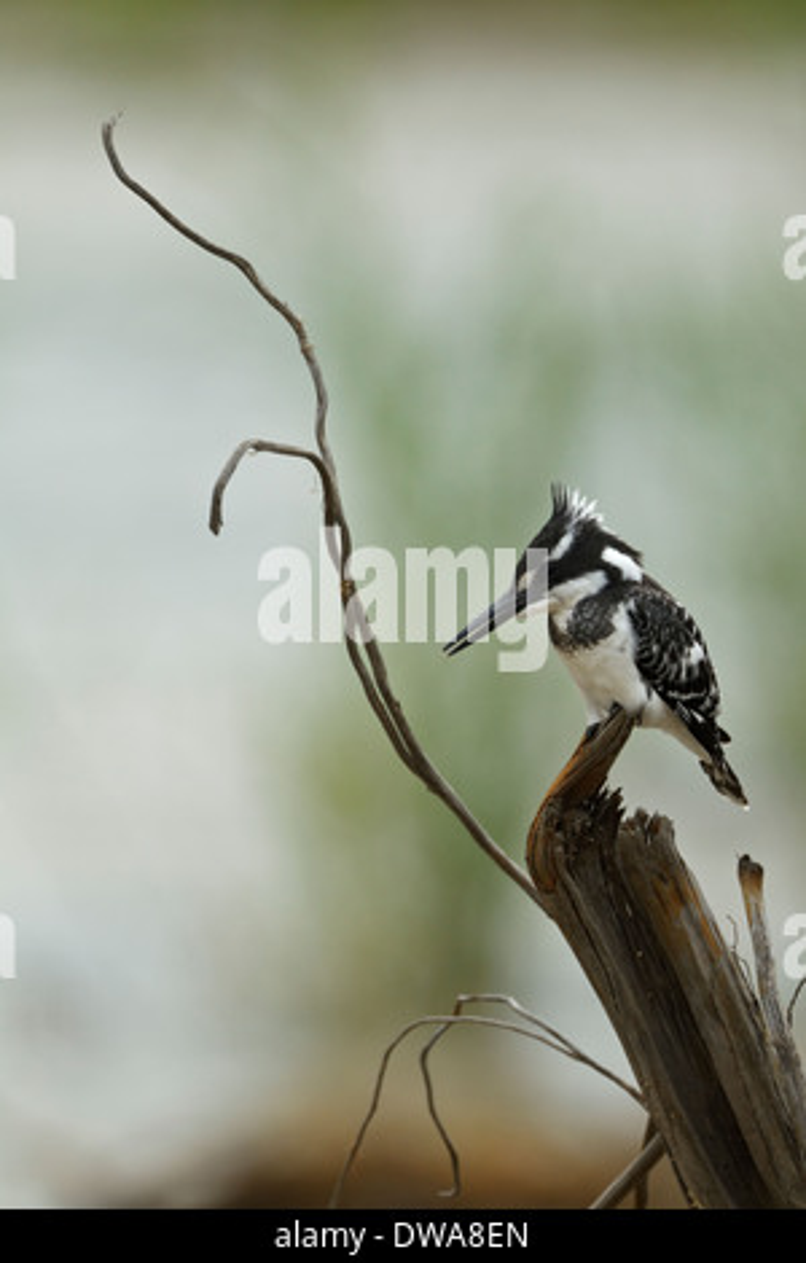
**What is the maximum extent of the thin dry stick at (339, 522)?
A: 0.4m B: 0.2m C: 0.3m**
A

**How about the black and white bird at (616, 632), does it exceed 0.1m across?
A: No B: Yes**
A

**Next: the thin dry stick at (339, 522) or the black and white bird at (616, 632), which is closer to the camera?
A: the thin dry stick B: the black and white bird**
A

